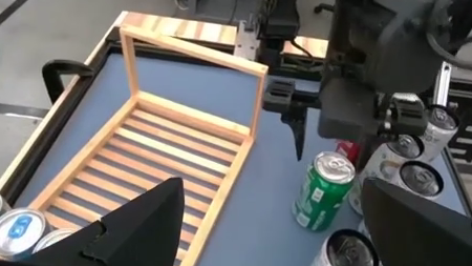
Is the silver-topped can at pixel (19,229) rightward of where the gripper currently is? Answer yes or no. No.
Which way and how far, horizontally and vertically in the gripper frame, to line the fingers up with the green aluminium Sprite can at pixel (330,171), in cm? Move the gripper 10.6 cm to the right and 14.4 cm down.
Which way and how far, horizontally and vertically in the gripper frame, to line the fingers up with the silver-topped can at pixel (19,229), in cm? The alignment correction needed for the silver-topped can at pixel (19,229) in gripper coordinates is 21.5 cm to the left and 13.2 cm down.
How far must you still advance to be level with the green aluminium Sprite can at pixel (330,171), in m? 0.309 m or so.
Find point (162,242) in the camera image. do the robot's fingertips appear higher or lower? The robot's fingertips are higher in the camera image.
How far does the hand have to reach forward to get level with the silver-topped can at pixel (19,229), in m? It's 0.163 m.
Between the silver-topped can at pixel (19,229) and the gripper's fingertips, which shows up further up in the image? The gripper's fingertips are further up in the image.
